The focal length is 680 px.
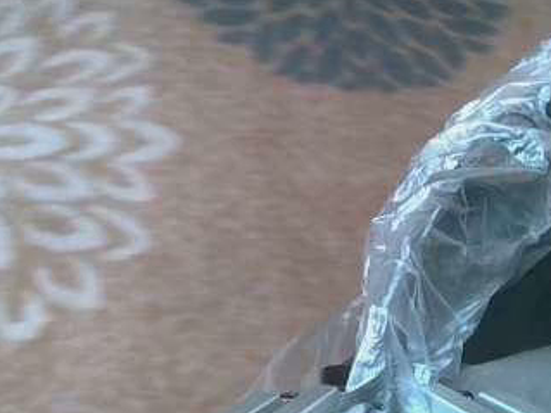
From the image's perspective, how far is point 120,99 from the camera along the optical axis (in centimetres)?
60.2

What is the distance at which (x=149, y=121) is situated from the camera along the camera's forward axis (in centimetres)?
59.3

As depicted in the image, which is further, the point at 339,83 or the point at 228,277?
the point at 339,83

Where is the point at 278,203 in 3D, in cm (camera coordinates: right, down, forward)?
(0.4, -0.3, 56.5)

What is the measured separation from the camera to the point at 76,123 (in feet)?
1.911

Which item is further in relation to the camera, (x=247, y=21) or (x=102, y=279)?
(x=247, y=21)

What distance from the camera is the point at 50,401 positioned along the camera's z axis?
460 mm

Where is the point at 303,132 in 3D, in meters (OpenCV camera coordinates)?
(0.025, -0.066, 0.608)

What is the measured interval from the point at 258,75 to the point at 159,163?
134 mm

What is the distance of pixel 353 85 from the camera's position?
64.5cm

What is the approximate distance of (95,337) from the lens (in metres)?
0.487

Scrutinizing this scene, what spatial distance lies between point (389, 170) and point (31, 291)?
1.002 ft

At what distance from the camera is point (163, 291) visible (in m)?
0.511

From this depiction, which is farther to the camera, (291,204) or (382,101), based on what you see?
(382,101)

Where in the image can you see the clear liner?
(468,230)

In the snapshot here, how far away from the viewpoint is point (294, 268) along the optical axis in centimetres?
53.4

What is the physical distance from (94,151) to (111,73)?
85 mm

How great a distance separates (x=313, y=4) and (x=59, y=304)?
1.287 feet
